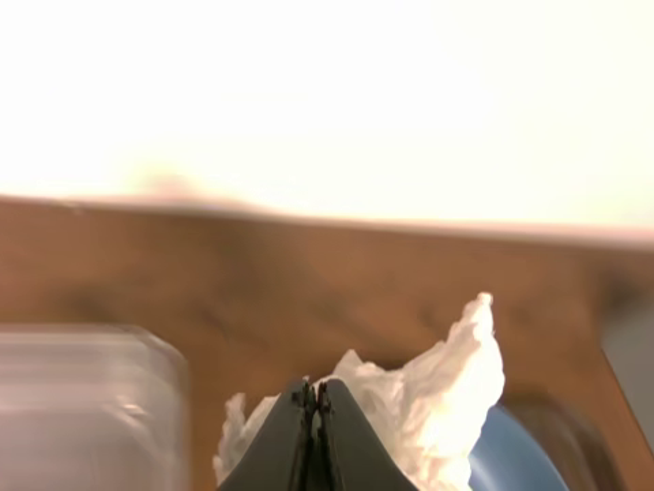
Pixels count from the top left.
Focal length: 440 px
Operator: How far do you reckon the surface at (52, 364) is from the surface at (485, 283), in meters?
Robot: approx. 0.400 m
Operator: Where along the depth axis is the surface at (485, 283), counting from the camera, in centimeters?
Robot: approx. 47.1 cm
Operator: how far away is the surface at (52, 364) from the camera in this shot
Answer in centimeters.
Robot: approx. 30.3 cm
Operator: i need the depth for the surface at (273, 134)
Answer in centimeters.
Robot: approx. 34.9 cm
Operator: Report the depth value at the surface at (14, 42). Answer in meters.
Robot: approx. 0.267 m
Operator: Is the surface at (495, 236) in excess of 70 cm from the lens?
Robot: no
